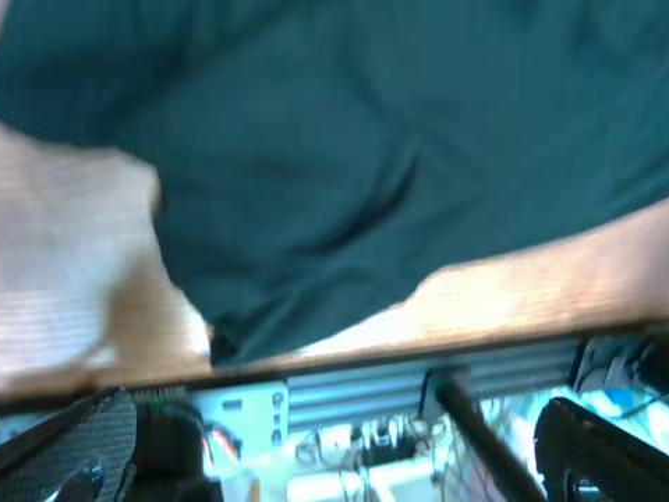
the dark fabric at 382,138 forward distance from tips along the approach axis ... 26 cm
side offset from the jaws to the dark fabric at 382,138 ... right 3 cm
